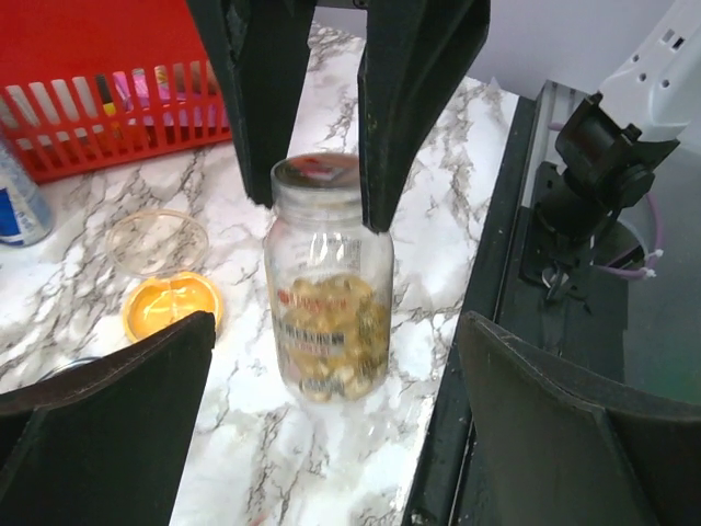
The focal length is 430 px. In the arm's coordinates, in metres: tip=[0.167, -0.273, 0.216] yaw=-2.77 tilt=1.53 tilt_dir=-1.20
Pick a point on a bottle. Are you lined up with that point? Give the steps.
Bottle: pixel (330, 269)
Spot straight below the gripper: (333, 328)
Gap right in the picture ≈ -0.004 m
Gap up in the picture ≈ 0.011 m
Picture right, in the arm's axes = (cos(yaw), sin(yaw)) = (cos(-2.77), sin(-2.77)) = (-0.932, -0.363)
Picture up, in the arm's axes = (-sin(yaw), cos(yaw)) = (0.363, -0.932)
Move = gap right * picture right + gap up * picture up = -0.004 * (-0.932, -0.363) + 0.011 * (0.363, -0.932) = (0.008, -0.009) m
New position = tip + move = (0.167, -0.273) + (0.008, -0.009) = (0.175, -0.282) m
Length of the move = sqrt(0.008^2 + (-0.009)^2) = 0.012 m
Lined up (within 0.02 m)? 0.012 < 0.02, so yes
